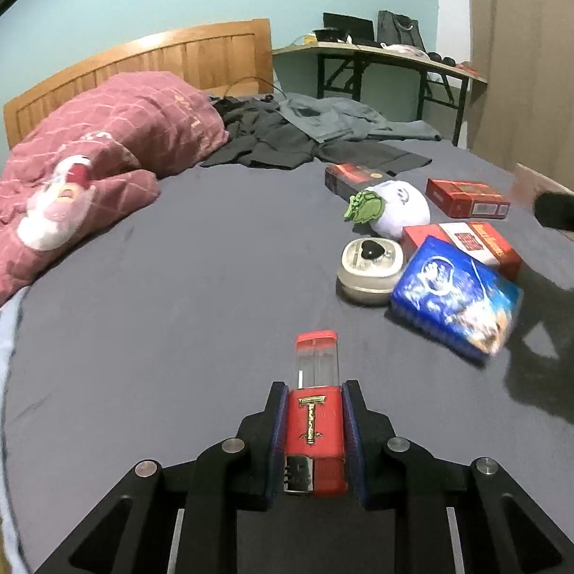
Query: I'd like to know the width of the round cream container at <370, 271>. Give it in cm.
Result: 4.0 centimetres
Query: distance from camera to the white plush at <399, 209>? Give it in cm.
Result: Approximately 22.8 centimetres.
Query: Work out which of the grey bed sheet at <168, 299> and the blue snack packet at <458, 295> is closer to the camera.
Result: That would be the blue snack packet.
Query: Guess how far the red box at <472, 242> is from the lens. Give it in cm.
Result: 20.7 centimetres, roughly.
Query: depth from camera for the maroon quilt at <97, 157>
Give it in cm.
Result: About 23.3 centimetres from the camera.
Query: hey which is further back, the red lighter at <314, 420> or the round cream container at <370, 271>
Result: the round cream container
